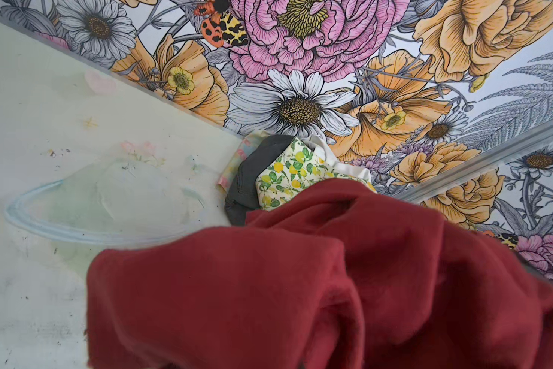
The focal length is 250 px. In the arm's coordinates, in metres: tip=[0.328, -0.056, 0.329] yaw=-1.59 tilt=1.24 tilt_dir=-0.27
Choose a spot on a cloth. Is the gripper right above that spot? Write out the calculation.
Cloth: pixel (240, 201)
Spot straight below the gripper: (97, 367)
Error right in the picture ≈ 0.156 m
Error up in the picture ≈ 0.243 m
Picture right, in the arm's axes = (cos(yaw), sin(yaw)) = (cos(-1.59), sin(-1.59)) = (-0.019, -1.000)
Picture up, in the arm's axes = (-sin(yaw), cos(yaw)) = (1.000, -0.019)
Move = error right * picture right + error up * picture up = 0.156 * (-0.019, -1.000) + 0.243 * (1.000, -0.019) = (0.240, -0.161) m
Target = tip + move = (0.328, -0.056) + (0.240, -0.161) = (0.568, -0.217) m
Length of the move = sqrt(0.240^2 + (-0.161)^2) = 0.289 m
Lined up (within 0.02 m)? 0.289 >= 0.02, so no
